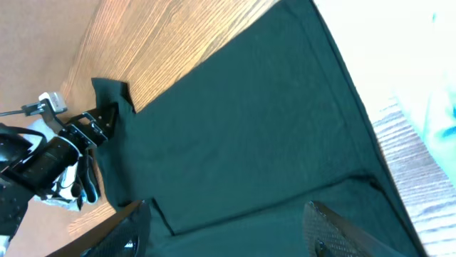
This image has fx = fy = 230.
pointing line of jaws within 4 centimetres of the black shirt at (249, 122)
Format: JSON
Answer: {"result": false}
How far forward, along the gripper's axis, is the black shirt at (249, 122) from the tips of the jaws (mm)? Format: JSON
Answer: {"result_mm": 223}
